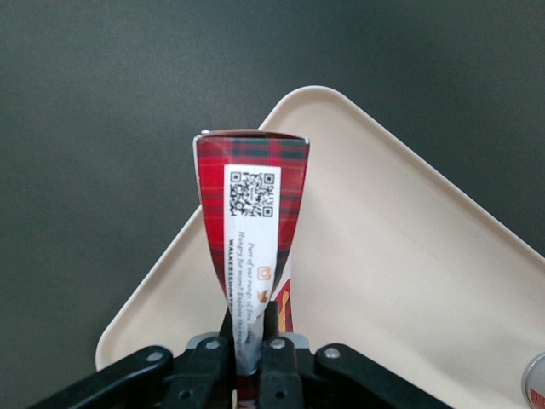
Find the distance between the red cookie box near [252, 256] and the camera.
120mm
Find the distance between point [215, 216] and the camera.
122mm
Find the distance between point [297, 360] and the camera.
109mm
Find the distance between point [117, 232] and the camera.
236mm
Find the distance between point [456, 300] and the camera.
252mm
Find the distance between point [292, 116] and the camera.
239mm
